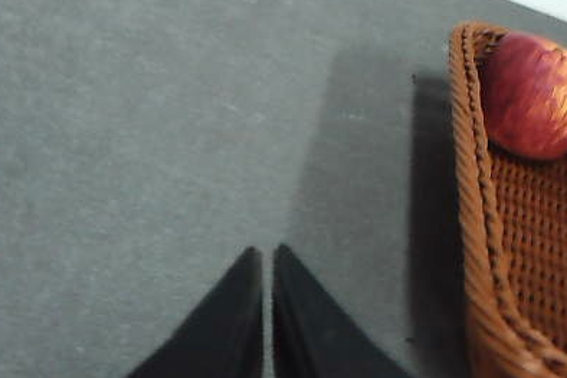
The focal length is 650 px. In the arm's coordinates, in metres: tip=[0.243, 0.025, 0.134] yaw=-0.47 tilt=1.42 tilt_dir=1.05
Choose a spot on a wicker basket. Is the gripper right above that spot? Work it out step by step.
Wicker basket: at (487, 308)
Spot straight below the gripper: below the image
Offset right in the image ~ 0.091 m
Offset up in the image ~ 0.062 m
Image right, in the arm's axes = (cos(yaw), sin(yaw)) = (cos(-0.47), sin(-0.47)) = (0.892, -0.453)
Image up, in the arm's axes = (-sin(yaw), cos(yaw)) = (0.453, 0.892)
Move = offset right * image right + offset up * image up = 0.091 * (0.892, -0.453) + 0.062 * (0.453, 0.892) = (0.109, 0.014) m
Target = tip + move = (0.243, 0.025) + (0.109, 0.014) = (0.352, 0.039) m
Distance to move = sqrt(0.109**2 + 0.014**2) = 0.110 m
Lined up (within 0.02 m)? 0.110 >= 0.02, so no
